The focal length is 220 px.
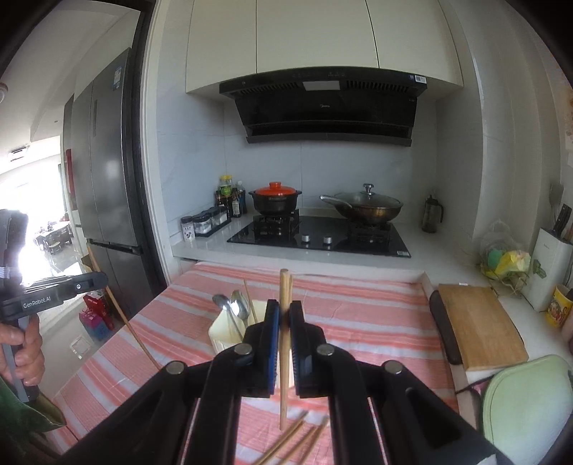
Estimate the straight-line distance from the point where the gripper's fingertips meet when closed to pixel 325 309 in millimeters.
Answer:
495

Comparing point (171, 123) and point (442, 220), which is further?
point (442, 220)

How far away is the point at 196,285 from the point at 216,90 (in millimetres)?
925

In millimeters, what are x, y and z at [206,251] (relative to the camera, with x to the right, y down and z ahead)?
(-307, 17, 855)

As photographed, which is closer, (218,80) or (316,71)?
(316,71)

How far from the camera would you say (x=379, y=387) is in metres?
0.060

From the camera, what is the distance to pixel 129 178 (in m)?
0.747

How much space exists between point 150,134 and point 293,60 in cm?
64.4

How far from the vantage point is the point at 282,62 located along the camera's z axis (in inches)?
25.77

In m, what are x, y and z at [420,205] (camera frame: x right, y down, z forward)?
(0.782, -0.236, 1.058)

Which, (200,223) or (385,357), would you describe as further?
(200,223)

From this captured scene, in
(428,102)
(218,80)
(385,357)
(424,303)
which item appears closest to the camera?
(385,357)

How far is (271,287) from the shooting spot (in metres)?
0.699

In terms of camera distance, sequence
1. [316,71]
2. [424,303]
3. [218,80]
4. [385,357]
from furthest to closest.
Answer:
[218,80]
[316,71]
[424,303]
[385,357]

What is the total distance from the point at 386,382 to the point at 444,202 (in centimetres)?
114.7

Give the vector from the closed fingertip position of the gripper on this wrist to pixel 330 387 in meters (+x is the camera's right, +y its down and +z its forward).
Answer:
(0.015, 0.010, -0.068)

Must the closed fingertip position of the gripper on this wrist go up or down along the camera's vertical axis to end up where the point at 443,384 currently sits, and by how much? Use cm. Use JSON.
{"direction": "down", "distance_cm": 25.7}

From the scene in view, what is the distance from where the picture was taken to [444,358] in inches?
14.46

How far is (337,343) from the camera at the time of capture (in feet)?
1.535

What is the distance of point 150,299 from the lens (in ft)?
3.410

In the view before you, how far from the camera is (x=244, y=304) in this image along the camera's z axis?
0.445 m

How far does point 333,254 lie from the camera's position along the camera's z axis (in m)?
0.780

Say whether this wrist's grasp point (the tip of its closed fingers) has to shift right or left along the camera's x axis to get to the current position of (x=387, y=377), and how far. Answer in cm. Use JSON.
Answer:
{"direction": "right", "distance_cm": 3.5}

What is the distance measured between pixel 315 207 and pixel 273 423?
1.122m

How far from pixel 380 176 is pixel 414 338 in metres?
0.907

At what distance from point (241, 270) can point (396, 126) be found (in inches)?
38.18

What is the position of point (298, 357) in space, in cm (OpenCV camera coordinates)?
(0.6, 4.1, 7.5)
